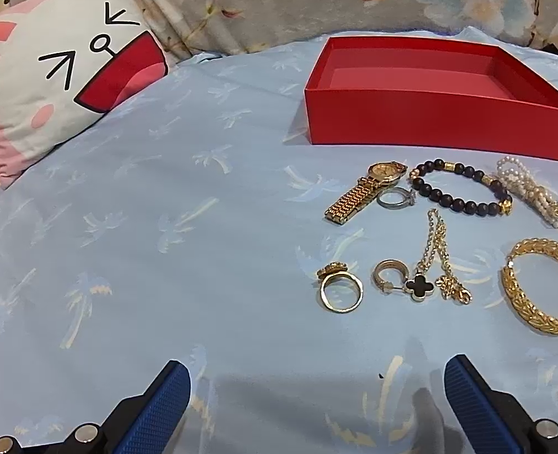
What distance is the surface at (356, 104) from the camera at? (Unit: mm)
243 mm
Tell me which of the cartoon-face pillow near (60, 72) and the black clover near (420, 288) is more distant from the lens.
the cartoon-face pillow
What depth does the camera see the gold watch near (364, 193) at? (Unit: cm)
21.0 cm
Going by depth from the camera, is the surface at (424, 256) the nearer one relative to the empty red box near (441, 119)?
yes
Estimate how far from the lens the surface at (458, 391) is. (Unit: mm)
90 mm
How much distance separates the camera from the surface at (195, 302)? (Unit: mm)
169 mm
